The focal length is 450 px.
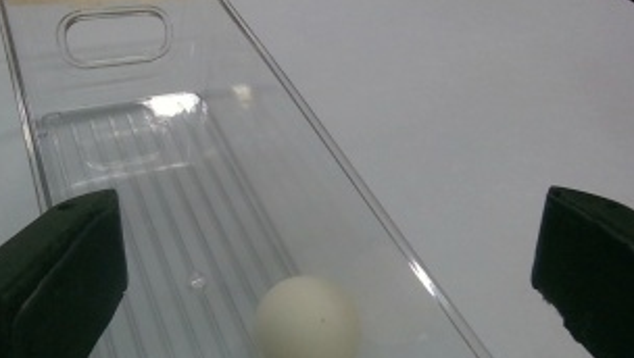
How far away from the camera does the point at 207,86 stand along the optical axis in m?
0.28

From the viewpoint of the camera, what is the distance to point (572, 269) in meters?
0.08

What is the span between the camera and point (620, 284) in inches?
2.89

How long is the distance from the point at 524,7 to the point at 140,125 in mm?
428

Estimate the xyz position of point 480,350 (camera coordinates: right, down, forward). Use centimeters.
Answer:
(7.5, 7.9, 21.3)

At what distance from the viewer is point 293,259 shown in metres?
0.22

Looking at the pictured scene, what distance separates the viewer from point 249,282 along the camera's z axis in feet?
0.68

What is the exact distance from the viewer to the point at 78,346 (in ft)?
0.23

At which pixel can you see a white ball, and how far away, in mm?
(307, 329), 161 mm

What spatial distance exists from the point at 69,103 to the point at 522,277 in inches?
10.39

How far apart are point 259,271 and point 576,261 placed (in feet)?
0.49

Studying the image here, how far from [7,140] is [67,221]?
19.0cm

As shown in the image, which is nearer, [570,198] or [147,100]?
[570,198]

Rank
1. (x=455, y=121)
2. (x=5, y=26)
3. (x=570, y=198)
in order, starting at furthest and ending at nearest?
1. (x=455, y=121)
2. (x=5, y=26)
3. (x=570, y=198)

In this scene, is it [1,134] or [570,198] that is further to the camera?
[1,134]

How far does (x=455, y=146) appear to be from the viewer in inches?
12.19

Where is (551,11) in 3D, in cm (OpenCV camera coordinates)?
(25.0, -18.0, 50.2)

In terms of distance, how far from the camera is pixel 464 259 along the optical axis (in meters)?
0.25
